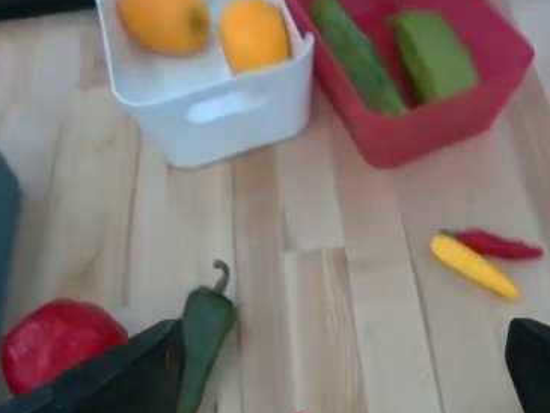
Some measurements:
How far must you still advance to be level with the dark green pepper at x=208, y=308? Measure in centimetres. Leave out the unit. 17.6
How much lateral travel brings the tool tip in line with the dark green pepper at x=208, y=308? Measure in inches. left: 2.7
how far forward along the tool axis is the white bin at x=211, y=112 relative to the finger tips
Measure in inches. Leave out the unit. 10.0
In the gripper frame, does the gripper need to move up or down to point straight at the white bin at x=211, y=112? up
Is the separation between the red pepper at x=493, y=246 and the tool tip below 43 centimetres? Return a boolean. True
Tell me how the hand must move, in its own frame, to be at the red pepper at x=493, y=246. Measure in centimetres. right: 11.8; down: 4.8; forward: 21.5
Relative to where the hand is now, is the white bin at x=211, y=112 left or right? left
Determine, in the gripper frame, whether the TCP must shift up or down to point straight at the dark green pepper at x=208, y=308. down
